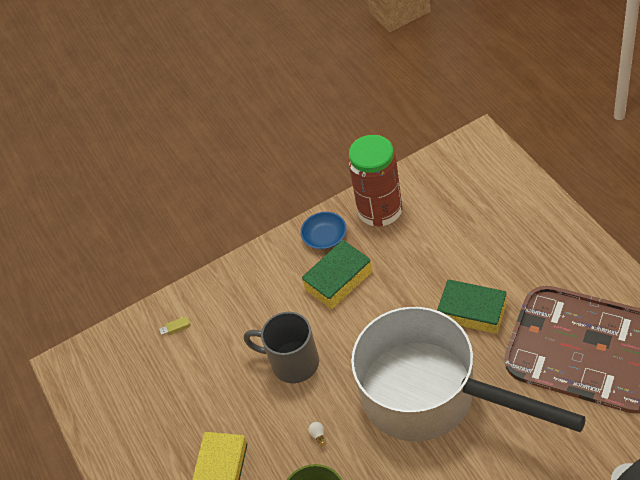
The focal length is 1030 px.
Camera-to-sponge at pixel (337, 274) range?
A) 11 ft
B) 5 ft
B)
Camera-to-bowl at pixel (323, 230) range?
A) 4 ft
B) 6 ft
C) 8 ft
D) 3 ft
B)
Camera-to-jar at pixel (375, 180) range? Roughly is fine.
5 ft
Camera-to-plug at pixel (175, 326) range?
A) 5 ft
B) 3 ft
A)
